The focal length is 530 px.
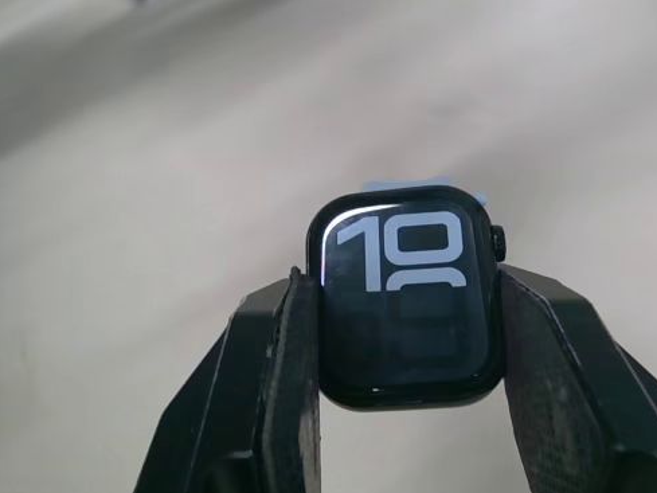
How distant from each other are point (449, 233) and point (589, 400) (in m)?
0.043

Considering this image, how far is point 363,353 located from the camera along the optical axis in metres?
0.090

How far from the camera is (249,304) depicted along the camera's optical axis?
0.088 meters

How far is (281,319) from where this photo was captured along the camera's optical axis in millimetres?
81

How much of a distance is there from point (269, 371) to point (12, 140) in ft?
0.820

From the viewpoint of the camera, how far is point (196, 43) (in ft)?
0.832

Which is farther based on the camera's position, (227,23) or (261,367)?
(227,23)

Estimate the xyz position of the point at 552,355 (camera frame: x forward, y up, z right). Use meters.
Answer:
(0.069, -0.014, 0.029)

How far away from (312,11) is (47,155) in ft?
0.463

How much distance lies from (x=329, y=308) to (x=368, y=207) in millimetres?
22

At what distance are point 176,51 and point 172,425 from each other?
23.1cm

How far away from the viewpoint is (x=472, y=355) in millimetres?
87

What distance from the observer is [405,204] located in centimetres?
10.1

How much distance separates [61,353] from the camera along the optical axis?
204 mm

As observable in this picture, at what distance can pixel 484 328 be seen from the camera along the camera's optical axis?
8.9 centimetres

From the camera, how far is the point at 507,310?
9.0 centimetres

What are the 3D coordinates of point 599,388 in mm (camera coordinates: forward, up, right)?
(60, -16, 31)

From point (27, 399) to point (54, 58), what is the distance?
175 mm

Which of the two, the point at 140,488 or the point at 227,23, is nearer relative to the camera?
the point at 140,488

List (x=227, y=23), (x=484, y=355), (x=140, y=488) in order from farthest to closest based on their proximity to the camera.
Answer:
(x=227, y=23) → (x=484, y=355) → (x=140, y=488)

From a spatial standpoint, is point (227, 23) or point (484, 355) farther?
point (227, 23)

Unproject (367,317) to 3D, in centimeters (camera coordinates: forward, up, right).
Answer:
(9.3, -1.2, 0.7)

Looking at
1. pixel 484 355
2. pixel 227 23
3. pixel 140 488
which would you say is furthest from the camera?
pixel 227 23
